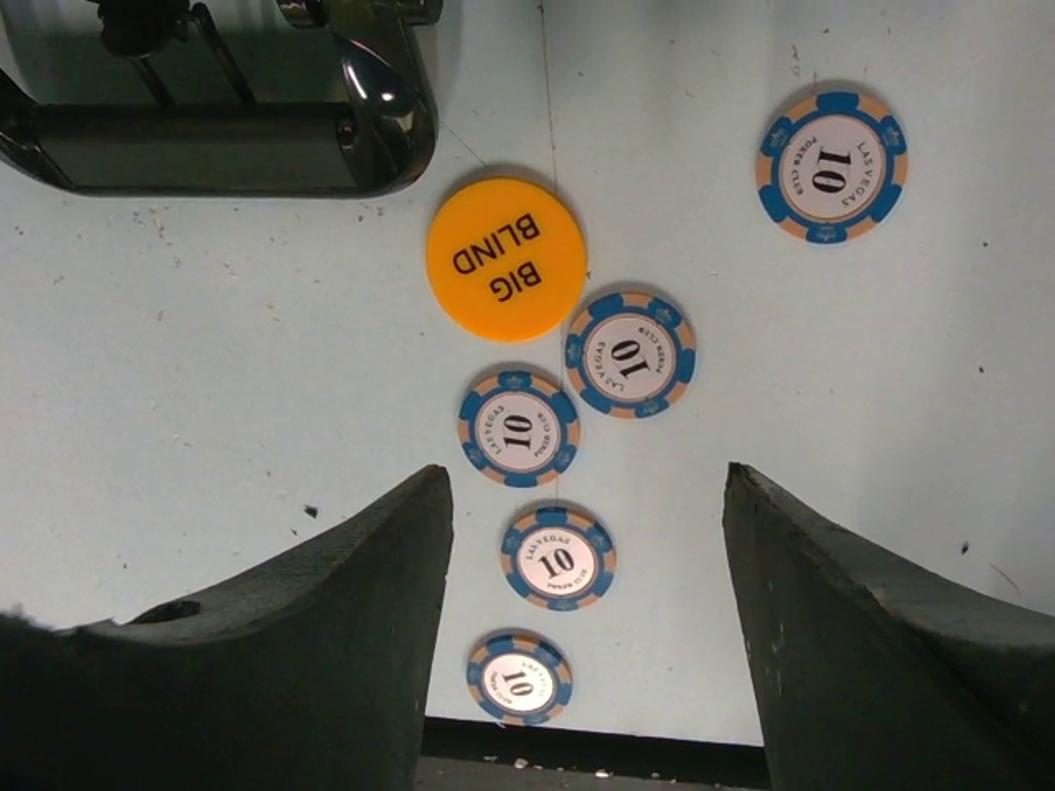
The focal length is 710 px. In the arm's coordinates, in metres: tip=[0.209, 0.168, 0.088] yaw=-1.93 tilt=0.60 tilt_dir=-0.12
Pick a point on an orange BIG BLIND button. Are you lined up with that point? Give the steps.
Orange BIG BLIND button: at (508, 259)
Going straight down, the gripper lands at: (627, 381)
Offset right in the image ~ -0.036 m
Offset up in the image ~ 0.038 m
Image right, in the arm's axes = (cos(yaw), sin(yaw)) = (cos(-1.93), sin(-1.93)) = (-0.352, -0.936)
Image up, in the arm's axes = (-sin(yaw), cos(yaw)) = (0.936, -0.352)
Move = offset right * image right + offset up * image up = -0.036 * (-0.352, -0.936) + 0.038 * (0.936, -0.352) = (0.048, 0.020) m
Goal = tip + move = (0.209, 0.168) + (0.048, 0.020) = (0.257, 0.188) m
Distance to move = sqrt(0.048**2 + 0.020**2) = 0.052 m
Lined up (within 0.02 m)? 0.052 >= 0.02, so no
